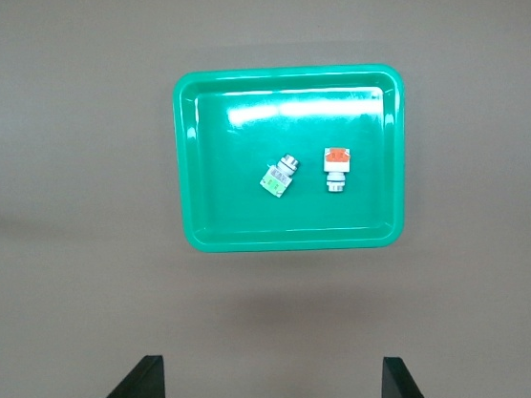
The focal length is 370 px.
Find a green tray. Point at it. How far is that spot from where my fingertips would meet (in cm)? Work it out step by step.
Where the fingertips would meet: pixel (274, 365), depth ~ 16.4 cm
Green tray: pixel (191, 163), depth ~ 55.2 cm
Forward = object depth - fingertip depth = 55.2 - 16.4 = 38.8 cm
Right of the fingertips ~ -14.9 cm
Down from the fingertips ~ -15.5 cm
Straight-line distance = sqrt(forward**2 + right**2 + down**2) = sqrt(38.8**2 + (-14.9)**2 + (-15.5)**2) = 44.4 cm
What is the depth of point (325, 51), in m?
0.541
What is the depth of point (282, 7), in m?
0.533
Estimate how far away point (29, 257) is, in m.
0.601
